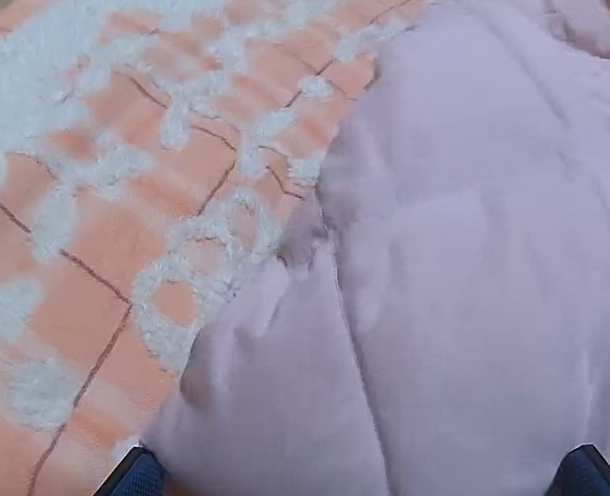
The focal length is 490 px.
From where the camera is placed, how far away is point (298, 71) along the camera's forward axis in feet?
0.717

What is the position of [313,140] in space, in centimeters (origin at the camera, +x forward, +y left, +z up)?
(19.8, -0.3, 4.5)

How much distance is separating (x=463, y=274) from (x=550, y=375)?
0.108ft

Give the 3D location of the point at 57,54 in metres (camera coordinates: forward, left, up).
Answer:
(0.173, 0.104, 0.083)

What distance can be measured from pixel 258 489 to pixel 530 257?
3.52 inches

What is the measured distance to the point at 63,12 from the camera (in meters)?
0.188

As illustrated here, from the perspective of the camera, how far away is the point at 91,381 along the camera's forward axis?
0.392 feet

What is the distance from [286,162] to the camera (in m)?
0.186

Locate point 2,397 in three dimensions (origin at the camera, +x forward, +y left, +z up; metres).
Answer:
(0.108, 0.083, -0.036)

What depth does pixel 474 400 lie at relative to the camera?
101 mm

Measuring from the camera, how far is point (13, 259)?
12.7 centimetres

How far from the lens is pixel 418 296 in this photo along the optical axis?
11.1 centimetres

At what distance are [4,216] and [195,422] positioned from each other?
0.292 feet

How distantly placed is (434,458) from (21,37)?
221 millimetres

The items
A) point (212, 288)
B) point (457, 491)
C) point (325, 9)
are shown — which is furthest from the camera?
point (325, 9)

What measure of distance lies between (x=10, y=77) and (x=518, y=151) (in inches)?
7.41

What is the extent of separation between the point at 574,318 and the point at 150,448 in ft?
0.377

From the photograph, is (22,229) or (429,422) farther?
(22,229)

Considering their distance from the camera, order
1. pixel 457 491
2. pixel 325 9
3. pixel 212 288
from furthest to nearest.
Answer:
pixel 325 9, pixel 212 288, pixel 457 491

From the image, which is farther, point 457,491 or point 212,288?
point 212,288

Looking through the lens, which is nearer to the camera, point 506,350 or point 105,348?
point 506,350

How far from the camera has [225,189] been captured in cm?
16.8

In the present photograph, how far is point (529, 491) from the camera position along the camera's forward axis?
9.6 cm
